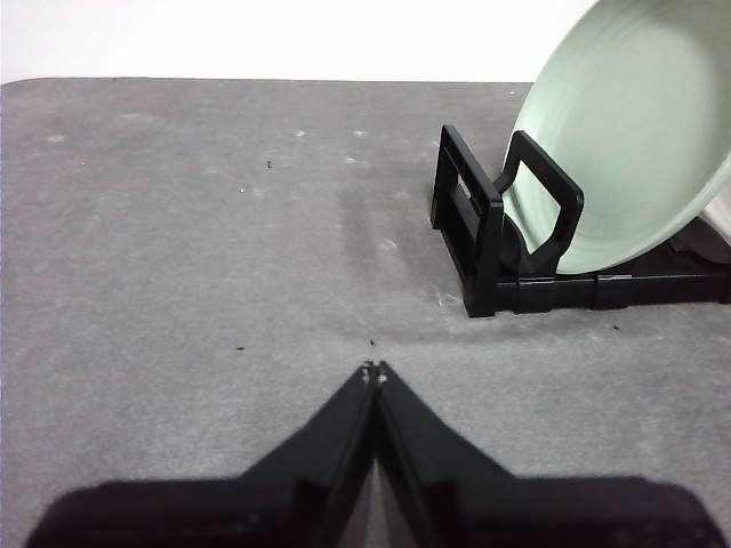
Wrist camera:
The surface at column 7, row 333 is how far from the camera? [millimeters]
Roughly 290mm.

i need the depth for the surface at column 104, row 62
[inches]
The surface at column 104, row 62 sits about 26.4in away.

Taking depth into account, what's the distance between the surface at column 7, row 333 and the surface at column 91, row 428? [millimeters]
Close to 95mm.

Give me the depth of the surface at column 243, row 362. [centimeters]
28.1cm from the camera.

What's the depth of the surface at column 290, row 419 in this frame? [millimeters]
Estimated at 253mm.

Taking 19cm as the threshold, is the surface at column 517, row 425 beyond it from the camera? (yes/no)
yes

